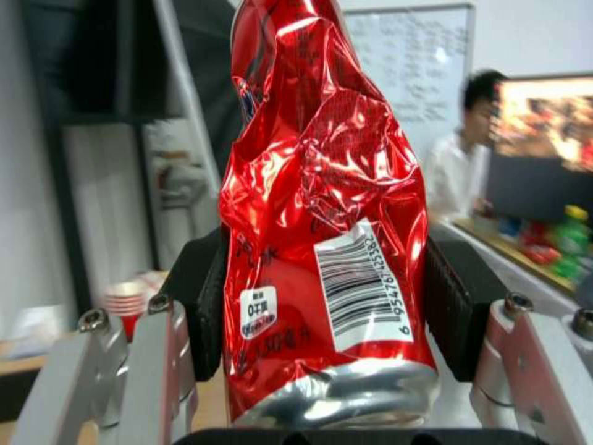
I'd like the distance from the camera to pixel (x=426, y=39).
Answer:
250.5 cm
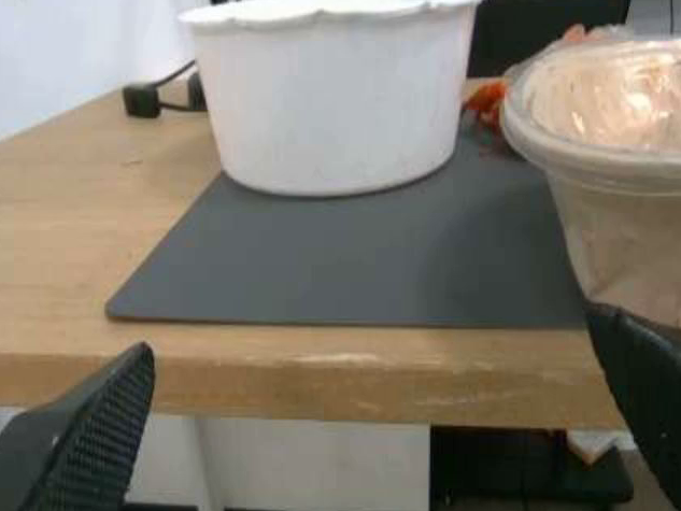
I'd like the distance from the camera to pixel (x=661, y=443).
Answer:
9.7 cm
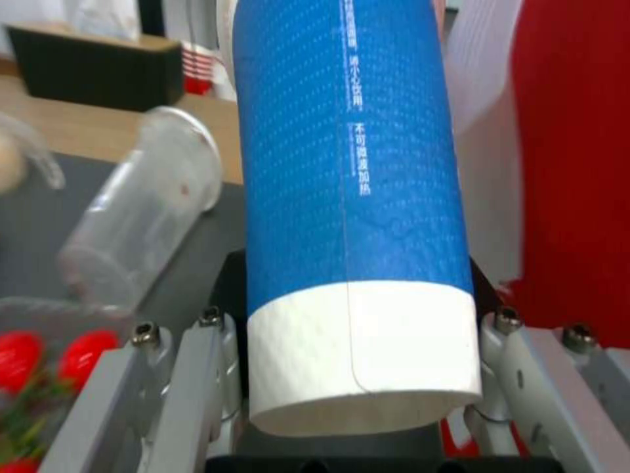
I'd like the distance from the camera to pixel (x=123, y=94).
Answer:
52.1 cm
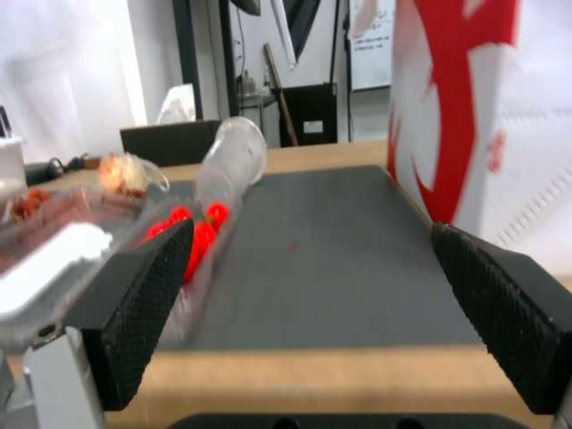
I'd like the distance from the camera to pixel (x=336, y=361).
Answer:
17.6 cm
